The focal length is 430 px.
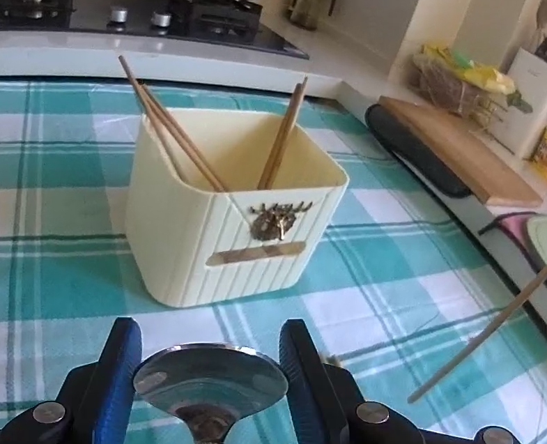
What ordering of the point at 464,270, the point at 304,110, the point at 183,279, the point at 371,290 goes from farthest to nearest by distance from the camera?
the point at 304,110 > the point at 464,270 > the point at 371,290 > the point at 183,279

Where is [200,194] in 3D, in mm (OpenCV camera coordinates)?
(-49, -18, 285)

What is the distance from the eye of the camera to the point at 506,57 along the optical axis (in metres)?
0.94

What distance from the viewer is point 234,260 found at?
1.138 feet

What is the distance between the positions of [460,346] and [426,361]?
61 millimetres

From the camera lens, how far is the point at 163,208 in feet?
1.03

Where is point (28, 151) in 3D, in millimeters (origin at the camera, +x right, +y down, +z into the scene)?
(-290, -86, 451)

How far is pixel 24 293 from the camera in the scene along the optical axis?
12.13 inches

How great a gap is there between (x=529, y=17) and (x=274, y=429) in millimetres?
1129

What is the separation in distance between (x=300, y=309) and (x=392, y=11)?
918 millimetres

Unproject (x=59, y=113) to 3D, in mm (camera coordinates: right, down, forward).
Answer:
(-295, -153, 535)

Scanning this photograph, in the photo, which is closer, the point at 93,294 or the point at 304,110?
the point at 93,294

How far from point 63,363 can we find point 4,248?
0.13m

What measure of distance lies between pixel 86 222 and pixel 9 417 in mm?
217

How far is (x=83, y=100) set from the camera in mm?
579

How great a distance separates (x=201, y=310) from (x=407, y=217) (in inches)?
14.94

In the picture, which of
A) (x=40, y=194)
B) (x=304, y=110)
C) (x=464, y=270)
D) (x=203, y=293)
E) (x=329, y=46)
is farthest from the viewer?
(x=329, y=46)

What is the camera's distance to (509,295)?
0.56 meters

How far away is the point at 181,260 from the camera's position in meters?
0.32

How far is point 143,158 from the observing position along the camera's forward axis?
33.9 cm

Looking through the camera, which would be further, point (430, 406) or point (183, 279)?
point (430, 406)

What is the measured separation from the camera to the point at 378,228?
571mm

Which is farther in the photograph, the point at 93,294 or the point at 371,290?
the point at 371,290
